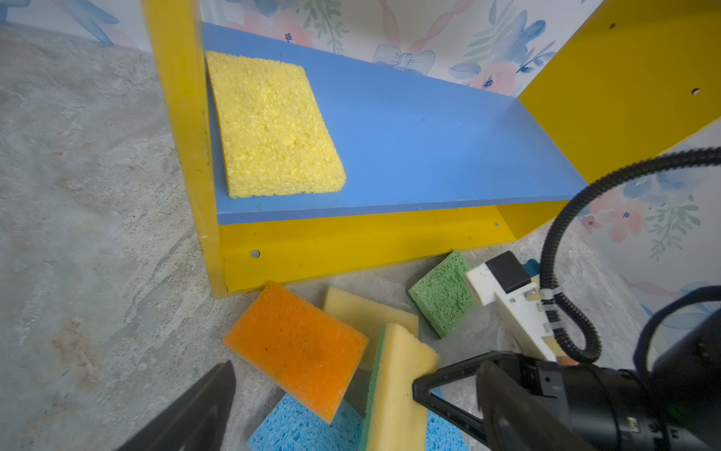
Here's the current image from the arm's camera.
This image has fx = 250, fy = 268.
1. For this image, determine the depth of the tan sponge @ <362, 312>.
28.5 centimetres.
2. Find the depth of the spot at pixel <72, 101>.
30.5 centimetres.
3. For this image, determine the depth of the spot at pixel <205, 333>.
24.1 centimetres.
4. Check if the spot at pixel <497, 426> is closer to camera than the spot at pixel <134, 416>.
Yes.
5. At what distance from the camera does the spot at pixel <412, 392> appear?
22.1 centimetres.
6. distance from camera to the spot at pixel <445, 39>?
52.1 centimetres.
